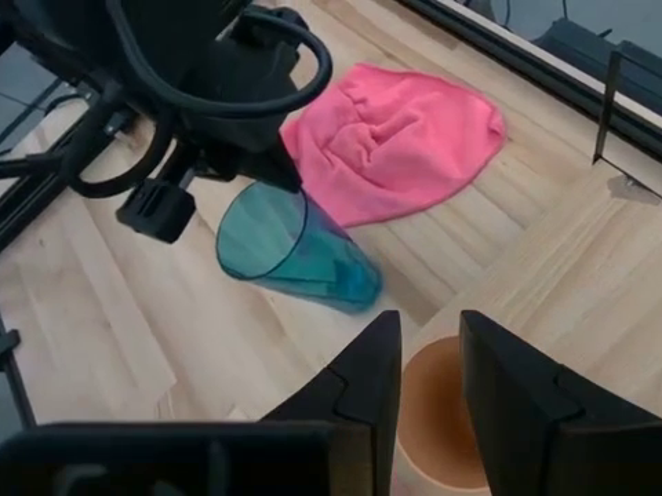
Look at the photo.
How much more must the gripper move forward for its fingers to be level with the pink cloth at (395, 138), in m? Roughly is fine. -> 0.41 m
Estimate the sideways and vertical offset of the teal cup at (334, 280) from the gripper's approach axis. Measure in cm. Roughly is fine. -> 6 cm left, then 10 cm down
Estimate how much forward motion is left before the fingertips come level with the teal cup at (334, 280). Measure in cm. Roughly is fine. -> 26 cm
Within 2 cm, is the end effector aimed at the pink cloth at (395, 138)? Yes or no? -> Yes
